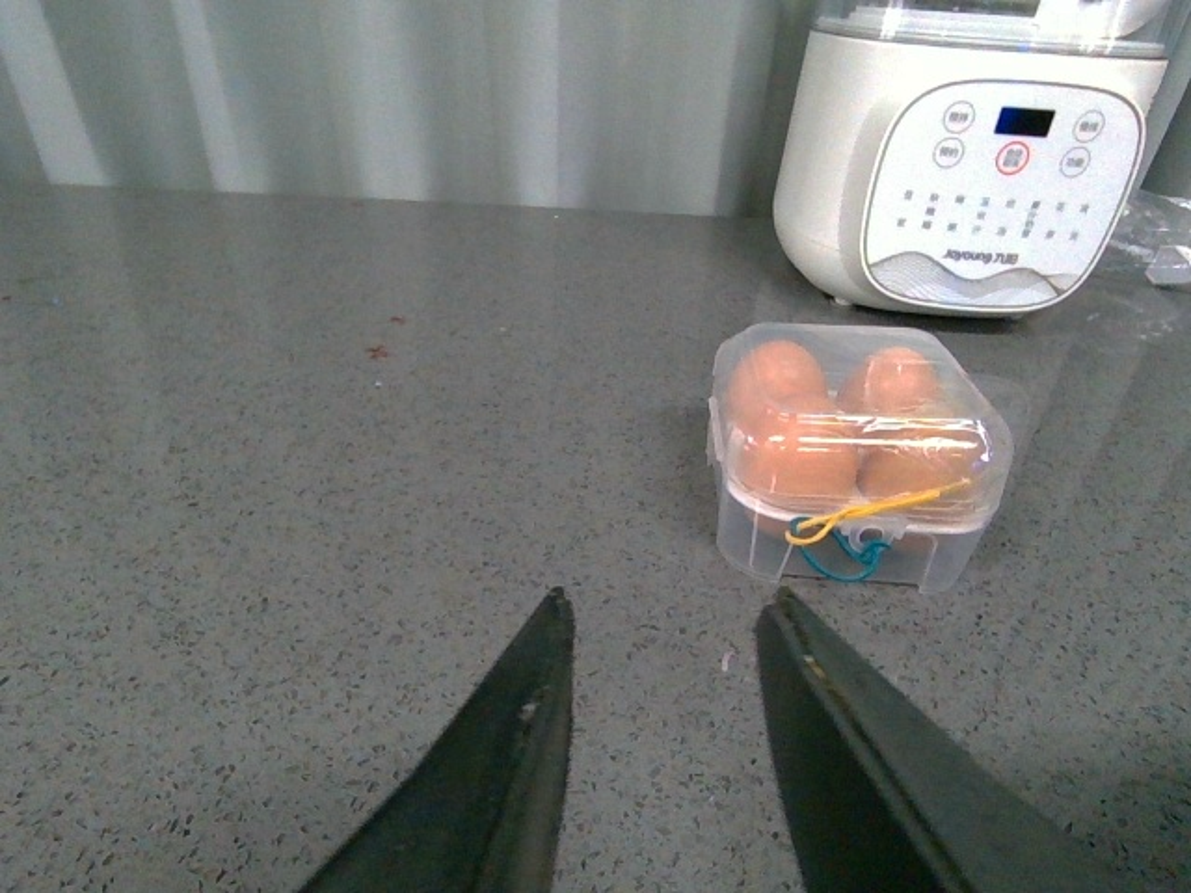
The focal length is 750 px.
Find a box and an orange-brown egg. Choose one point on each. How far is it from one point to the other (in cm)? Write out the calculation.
Box: pixel (858, 451), depth ≈ 25.1 cm
Orange-brown egg: pixel (801, 456), depth ≈ 24.8 cm
Offset across the image ≈ 2.0 cm
Depth offset = 25.1 - 24.8 = 0.3 cm
Total distance = sqrt(offset across the image^2 + depth offset^2) = sqrt(2.0^2 + 0.3^2) = 2.0 cm
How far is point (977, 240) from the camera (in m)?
0.443
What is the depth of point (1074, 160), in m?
0.416
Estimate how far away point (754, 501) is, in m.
0.256
